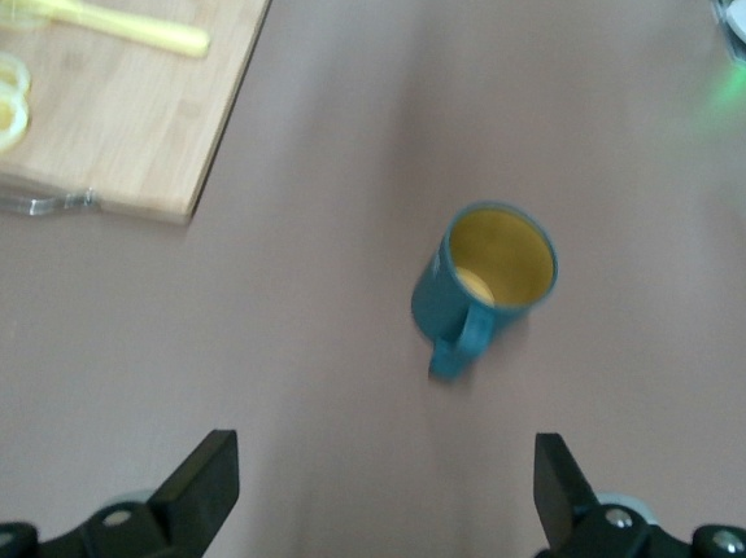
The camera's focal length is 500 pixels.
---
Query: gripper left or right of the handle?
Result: right
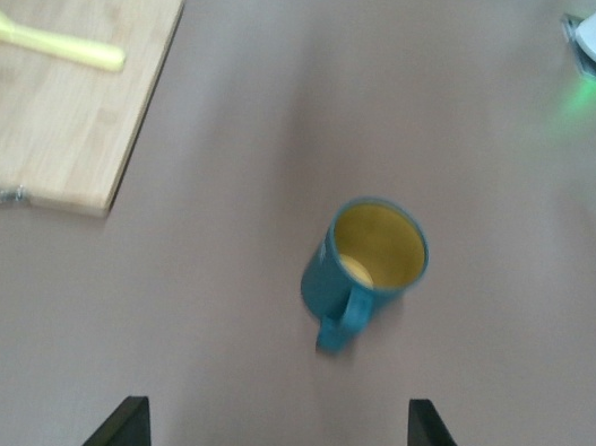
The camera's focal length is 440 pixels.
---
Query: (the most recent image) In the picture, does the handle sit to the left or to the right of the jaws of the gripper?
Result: left
